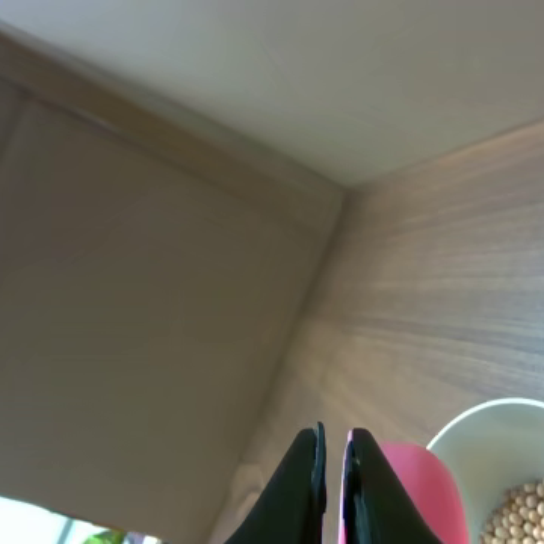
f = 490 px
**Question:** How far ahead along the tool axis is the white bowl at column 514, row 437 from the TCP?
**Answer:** 12.9 cm.

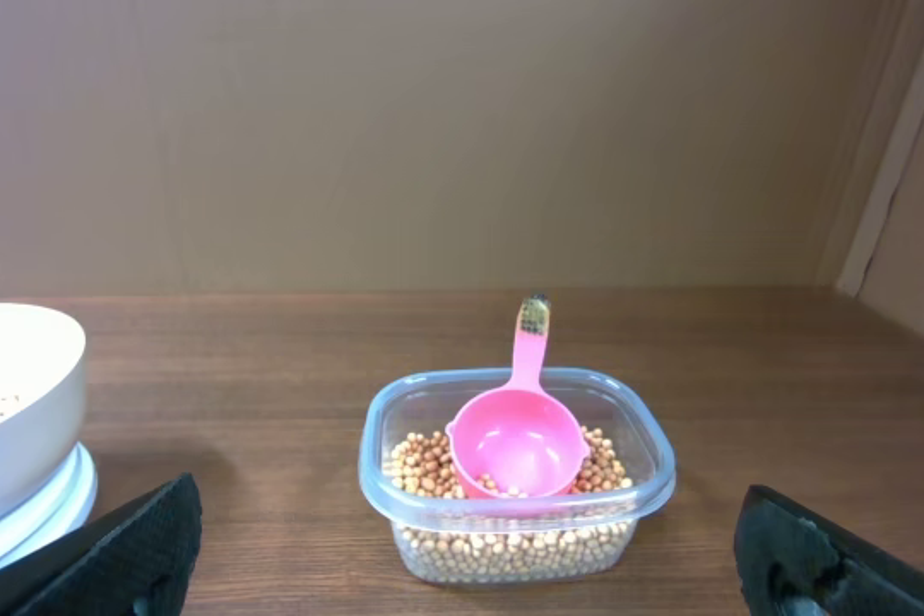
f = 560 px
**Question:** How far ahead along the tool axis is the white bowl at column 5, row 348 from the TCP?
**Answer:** 22.8 cm.

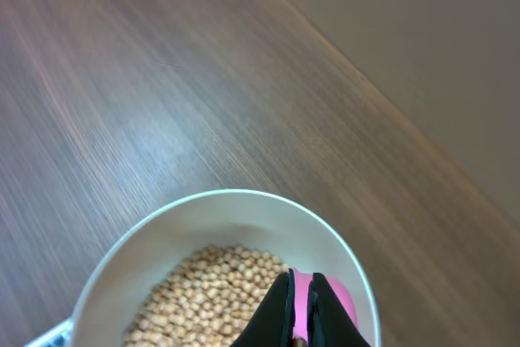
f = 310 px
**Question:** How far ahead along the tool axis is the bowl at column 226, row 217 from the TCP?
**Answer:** 12.2 cm.

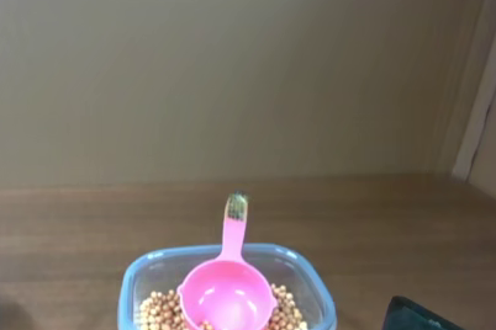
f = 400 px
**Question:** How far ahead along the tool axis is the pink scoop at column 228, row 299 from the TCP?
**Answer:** 19.7 cm.

